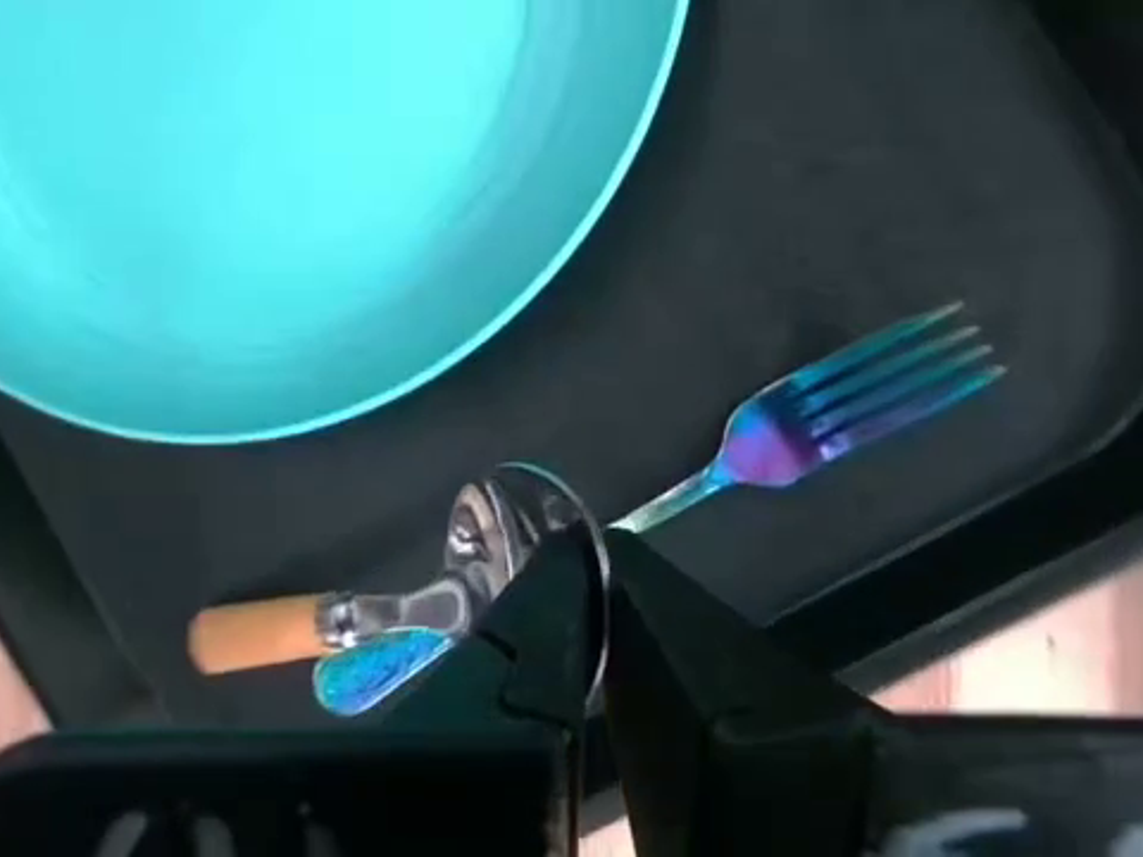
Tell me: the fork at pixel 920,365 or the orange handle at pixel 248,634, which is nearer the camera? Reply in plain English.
Out of the fork at pixel 920,365 and the orange handle at pixel 248,634, closest to the camera is the fork.

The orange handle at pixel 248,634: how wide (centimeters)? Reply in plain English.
The breadth of the orange handle at pixel 248,634 is about 1.9 cm.

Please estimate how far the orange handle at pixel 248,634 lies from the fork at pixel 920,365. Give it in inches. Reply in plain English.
A straight line from the orange handle at pixel 248,634 to the fork at pixel 920,365 would be 8.2 in long.

